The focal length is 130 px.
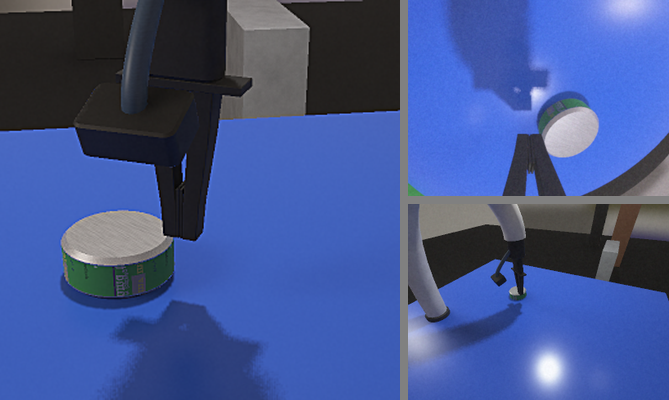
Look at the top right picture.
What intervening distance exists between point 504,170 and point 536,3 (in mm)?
283

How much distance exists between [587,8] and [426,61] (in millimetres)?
235

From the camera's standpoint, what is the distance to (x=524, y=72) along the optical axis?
0.494ft

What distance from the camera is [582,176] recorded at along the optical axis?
267mm

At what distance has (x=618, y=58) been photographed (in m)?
0.163

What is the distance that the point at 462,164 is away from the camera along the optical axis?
0.198 metres

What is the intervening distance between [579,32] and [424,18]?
0.699 feet

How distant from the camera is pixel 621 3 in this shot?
131mm

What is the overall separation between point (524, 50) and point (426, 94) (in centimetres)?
16.3

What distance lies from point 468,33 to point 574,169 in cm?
31.6

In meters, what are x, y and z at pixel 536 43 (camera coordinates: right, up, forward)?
(-0.001, 0.064, 0.140)

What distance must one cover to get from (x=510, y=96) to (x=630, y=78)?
0.671ft

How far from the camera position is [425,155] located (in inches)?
7.09

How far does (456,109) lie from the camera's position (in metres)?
0.154

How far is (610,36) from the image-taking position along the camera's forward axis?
149mm

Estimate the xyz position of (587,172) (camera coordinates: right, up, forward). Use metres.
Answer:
(0.129, -0.184, 0.263)

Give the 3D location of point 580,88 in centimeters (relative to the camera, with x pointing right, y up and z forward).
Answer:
(6.0, 1.3, 17.1)

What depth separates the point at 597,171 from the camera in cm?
27.1
